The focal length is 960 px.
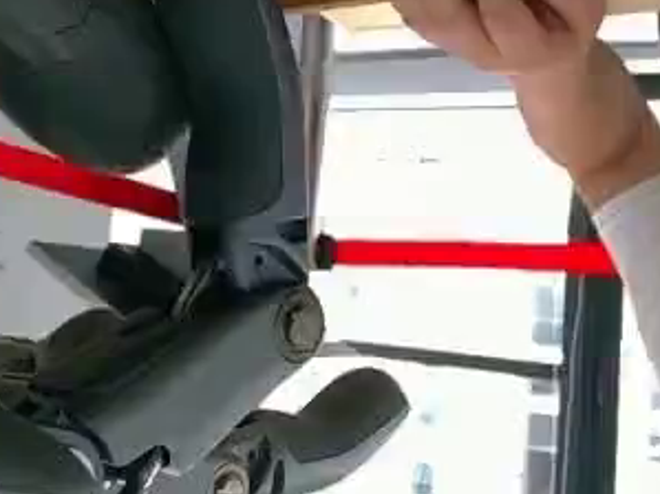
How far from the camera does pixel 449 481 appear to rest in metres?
3.943

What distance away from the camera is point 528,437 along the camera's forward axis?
3.843 metres

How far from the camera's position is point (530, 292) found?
12.978 ft

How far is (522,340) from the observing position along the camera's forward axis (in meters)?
3.933

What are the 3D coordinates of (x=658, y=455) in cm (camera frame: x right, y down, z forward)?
(114.1, 72.3, 357.5)

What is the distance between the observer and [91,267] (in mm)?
1334

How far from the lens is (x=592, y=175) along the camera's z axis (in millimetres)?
800

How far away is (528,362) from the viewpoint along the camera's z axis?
12.521 feet

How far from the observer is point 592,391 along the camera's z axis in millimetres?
3544

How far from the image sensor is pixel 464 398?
3962mm
